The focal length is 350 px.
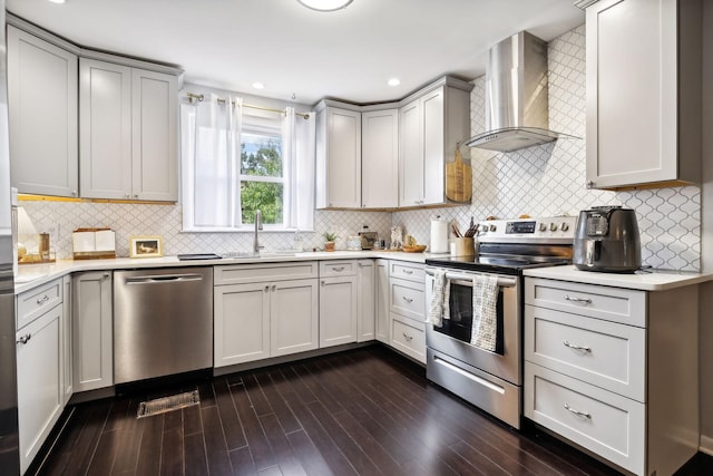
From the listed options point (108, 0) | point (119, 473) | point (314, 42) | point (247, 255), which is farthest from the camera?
point (247, 255)

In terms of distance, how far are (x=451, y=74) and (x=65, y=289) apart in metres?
3.38

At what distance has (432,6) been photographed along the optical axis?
2166 mm

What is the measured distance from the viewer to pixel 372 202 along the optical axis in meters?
3.83

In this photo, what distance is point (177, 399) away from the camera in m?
2.43

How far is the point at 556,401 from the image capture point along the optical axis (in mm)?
1868

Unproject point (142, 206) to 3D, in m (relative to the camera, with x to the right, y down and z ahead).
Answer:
(-1.87, -0.27, 3.07)

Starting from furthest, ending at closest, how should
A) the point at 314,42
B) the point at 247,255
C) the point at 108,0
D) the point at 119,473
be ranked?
1. the point at 247,255
2. the point at 314,42
3. the point at 108,0
4. the point at 119,473

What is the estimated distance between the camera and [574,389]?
179 cm

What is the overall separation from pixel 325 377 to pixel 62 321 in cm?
179

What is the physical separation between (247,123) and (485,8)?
2.39m

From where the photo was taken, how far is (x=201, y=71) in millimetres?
3043

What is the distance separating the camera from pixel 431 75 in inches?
125

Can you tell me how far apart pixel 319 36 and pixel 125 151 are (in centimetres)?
175

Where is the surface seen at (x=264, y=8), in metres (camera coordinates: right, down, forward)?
(-0.57, -1.42, 2.17)

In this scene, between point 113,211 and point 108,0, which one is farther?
point 113,211

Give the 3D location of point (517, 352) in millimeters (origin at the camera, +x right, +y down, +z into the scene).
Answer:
(926, 660, 2023)

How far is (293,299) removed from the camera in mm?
3057

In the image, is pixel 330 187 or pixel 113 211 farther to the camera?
pixel 330 187

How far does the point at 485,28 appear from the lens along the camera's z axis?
2.43 m

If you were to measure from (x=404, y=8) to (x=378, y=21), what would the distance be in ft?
0.70

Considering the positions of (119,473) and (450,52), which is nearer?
(119,473)

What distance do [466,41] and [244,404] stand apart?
302cm
